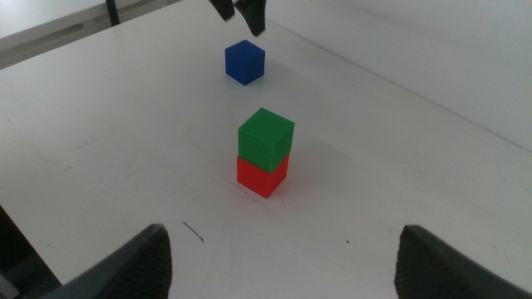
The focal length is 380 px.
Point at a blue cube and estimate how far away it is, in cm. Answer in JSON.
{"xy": [244, 54], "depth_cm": 67.5}
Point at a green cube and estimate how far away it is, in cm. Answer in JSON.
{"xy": [267, 129], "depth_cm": 45.2}
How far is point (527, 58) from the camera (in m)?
0.547
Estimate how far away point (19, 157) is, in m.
0.543
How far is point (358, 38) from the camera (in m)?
0.726
